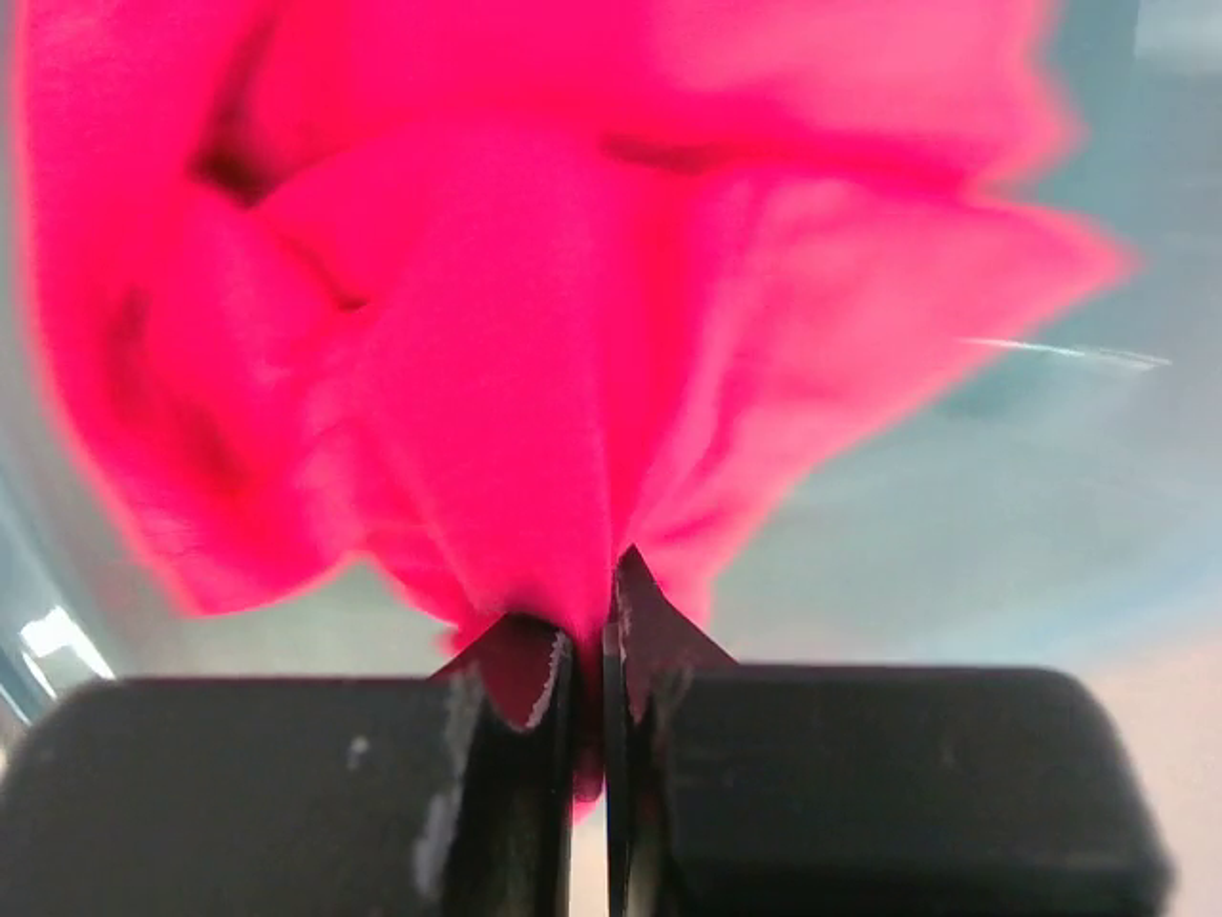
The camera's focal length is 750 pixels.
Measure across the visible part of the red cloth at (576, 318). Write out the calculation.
Physical span ≈ 28.4 cm
Opposite edges: (33, 318), (1043, 318)
Span in pixels = 1043 - 33 = 1010 px
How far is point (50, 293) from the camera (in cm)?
15.7
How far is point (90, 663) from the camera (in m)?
0.200
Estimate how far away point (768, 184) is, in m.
0.186
